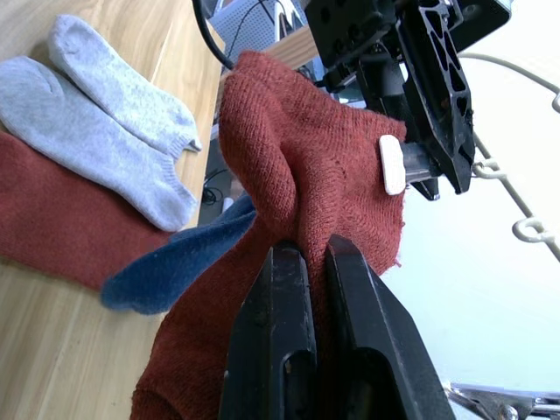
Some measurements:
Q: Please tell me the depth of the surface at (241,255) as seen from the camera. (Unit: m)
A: The depth is 0.108 m.
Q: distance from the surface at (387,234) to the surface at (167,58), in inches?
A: I get 16.5 in.
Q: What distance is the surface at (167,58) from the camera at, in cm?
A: The depth is 43.9 cm.
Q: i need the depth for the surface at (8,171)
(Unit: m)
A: I'd say 0.219 m.
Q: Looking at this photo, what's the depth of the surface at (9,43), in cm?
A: Its depth is about 25.4 cm.
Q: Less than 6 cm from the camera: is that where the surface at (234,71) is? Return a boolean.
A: false
